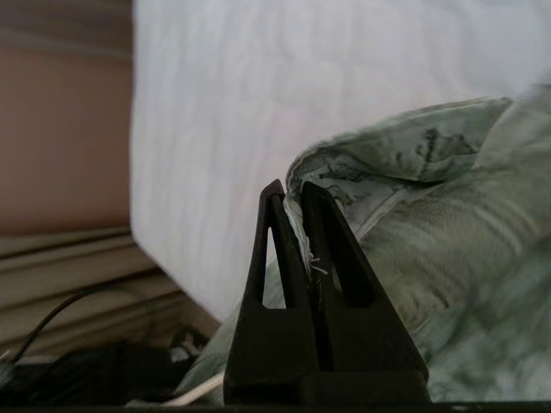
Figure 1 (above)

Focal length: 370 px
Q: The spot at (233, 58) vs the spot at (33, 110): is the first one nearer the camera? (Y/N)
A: Y
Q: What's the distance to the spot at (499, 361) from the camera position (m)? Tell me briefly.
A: 0.31 metres from the camera.
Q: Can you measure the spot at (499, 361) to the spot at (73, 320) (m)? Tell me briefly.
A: The distance is about 1.50 metres.
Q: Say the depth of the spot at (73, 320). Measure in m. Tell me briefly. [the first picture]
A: Somewhere near 1.41 metres.
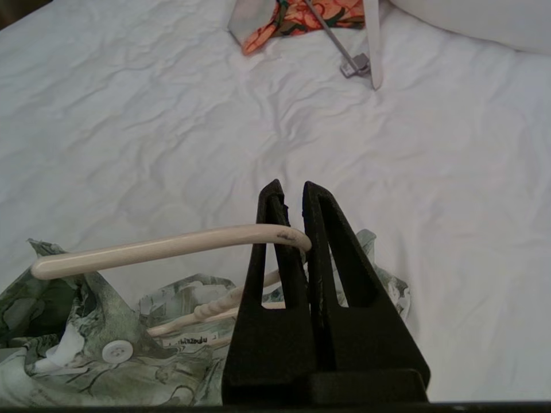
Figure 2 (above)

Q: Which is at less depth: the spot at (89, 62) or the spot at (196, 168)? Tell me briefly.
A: Going with the spot at (196, 168).
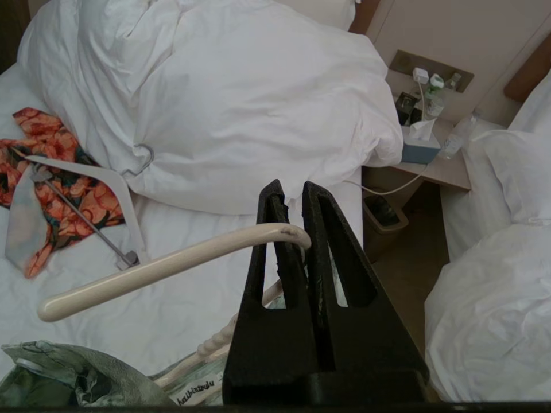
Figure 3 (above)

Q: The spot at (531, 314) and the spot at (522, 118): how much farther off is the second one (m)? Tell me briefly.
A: About 0.55 metres further away.
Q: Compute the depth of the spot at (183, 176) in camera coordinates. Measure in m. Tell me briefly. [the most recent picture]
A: Looks like 0.89 metres.
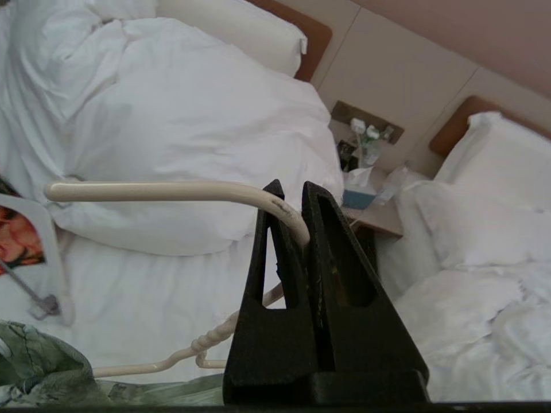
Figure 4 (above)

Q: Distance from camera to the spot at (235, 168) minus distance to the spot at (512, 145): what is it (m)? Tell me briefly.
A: My estimate is -0.64 metres.
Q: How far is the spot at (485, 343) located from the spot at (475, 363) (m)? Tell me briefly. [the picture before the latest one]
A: They're about 0.06 metres apart.
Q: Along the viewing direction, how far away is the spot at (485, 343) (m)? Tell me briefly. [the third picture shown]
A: The camera is 1.00 metres from the spot at (485, 343).
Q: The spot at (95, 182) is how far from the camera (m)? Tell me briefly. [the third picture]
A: About 0.91 metres from the camera.
